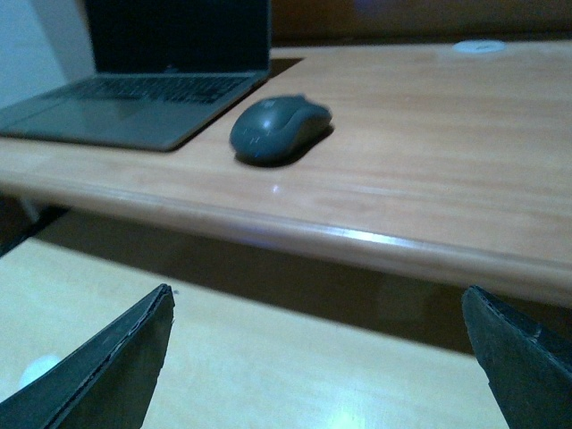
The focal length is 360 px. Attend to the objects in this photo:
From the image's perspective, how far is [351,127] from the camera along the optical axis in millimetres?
337

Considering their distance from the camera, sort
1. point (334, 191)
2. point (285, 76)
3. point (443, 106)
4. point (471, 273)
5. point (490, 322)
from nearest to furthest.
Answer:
point (490, 322), point (471, 273), point (334, 191), point (443, 106), point (285, 76)

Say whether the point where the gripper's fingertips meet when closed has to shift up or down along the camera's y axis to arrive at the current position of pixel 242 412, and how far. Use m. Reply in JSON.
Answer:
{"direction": "down", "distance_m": 0.094}

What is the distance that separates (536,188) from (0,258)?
1.555ft

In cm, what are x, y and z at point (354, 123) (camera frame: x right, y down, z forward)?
(6.6, -9.2, 34.3)

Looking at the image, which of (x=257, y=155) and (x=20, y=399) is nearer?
(x=20, y=399)

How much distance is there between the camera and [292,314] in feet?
0.89

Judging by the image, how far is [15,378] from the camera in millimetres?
248

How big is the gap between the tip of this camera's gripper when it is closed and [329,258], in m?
0.12

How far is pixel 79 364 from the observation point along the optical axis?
0.07 metres

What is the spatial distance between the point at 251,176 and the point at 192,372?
5.76 inches

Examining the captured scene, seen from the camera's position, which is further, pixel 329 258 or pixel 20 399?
pixel 329 258

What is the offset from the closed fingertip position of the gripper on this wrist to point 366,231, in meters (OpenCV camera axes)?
(0.040, -0.015, 0.114)

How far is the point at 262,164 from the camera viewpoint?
294 mm

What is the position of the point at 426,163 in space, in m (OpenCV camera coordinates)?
(0.108, -0.043, 0.272)

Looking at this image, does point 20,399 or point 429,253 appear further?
point 429,253

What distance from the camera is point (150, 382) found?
0.09 metres

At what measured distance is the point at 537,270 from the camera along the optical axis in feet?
0.58

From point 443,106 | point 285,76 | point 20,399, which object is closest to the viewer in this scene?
point 20,399

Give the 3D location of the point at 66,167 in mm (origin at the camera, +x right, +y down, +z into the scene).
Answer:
(-199, -46, 320)

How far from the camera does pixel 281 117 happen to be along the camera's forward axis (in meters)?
0.28

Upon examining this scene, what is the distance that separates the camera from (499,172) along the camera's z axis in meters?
0.25

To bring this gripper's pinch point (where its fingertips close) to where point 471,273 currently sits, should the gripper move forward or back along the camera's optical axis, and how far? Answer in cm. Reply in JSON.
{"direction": "forward", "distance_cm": 8.8}

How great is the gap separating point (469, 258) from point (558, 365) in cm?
12.7

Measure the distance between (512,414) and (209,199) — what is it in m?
0.21

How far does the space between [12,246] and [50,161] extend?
0.356ft
